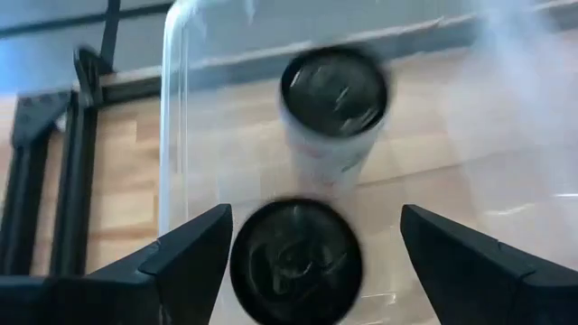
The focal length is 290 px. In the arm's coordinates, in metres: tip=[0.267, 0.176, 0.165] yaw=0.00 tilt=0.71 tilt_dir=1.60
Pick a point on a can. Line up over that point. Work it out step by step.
Can: pixel (334, 93)
Where the gripper would land: (309, 251)
Gap right in the image ≈ 0.011 m
Gap up in the image ≈ 0.062 m
Image right, in the arm's axes = (cos(yaw), sin(yaw)) = (cos(0.00), sin(0.00)) = (1.000, 0.000)
Image up, in the arm's axes = (-sin(yaw), cos(yaw)) = (0.000, 1.000)
Move = gap right × image right + gap up × image up = 0.011 × (1.000, 0.000) + 0.062 × (0.000, 1.000) = (0.011, 0.062) m
Goal = tip + move = (0.267, 0.176) + (0.011, 0.062) = (0.278, 0.238) m
Length of the move = √(0.011² + 0.062²) = 0.063 m
Lined up before the move (within 0.02 m)? 0.063 ≥ 0.02, so no
